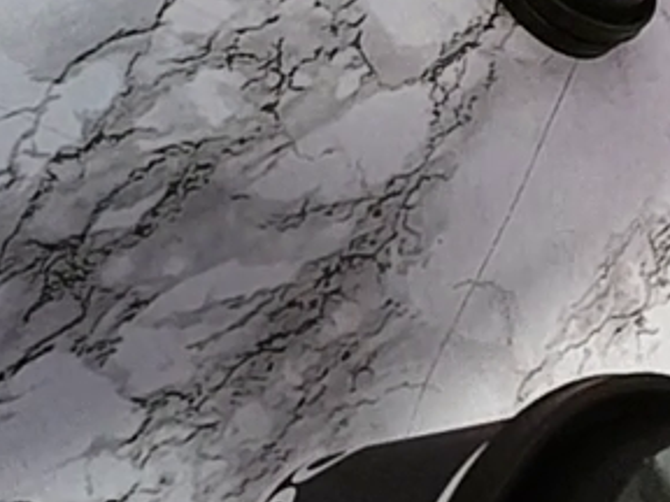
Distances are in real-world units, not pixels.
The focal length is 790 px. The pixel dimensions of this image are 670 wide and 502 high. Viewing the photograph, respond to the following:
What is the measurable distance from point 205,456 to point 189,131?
88 mm

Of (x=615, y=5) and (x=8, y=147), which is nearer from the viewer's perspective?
(x=8, y=147)

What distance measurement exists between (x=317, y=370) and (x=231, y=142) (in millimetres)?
68

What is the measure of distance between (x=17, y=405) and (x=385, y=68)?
15.3cm

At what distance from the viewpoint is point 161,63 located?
0.21 meters

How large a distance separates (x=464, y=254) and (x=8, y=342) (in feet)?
0.47

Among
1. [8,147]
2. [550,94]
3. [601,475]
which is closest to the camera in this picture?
[601,475]

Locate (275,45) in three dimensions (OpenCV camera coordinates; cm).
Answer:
(-1.8, -6.2, 23.1)

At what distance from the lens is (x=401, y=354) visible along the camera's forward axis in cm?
23.0

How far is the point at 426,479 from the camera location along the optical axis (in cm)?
12.4

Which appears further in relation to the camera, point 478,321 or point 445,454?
point 478,321

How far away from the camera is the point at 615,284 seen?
0.930ft

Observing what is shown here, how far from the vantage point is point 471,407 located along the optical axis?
0.784ft

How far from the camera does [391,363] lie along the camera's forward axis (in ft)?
0.75

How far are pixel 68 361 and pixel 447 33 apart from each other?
0.17 m

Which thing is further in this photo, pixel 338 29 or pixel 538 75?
pixel 538 75

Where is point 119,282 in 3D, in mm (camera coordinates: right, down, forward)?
(-54, 8, 193)

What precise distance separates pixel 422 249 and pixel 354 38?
0.233 ft

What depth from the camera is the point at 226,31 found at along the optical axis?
0.735 ft

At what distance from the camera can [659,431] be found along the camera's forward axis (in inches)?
4.32

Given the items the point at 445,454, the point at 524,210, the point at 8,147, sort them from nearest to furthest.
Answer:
the point at 445,454
the point at 8,147
the point at 524,210

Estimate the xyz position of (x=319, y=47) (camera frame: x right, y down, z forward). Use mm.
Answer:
(-4, -63, 239)

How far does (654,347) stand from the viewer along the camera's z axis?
0.946 feet
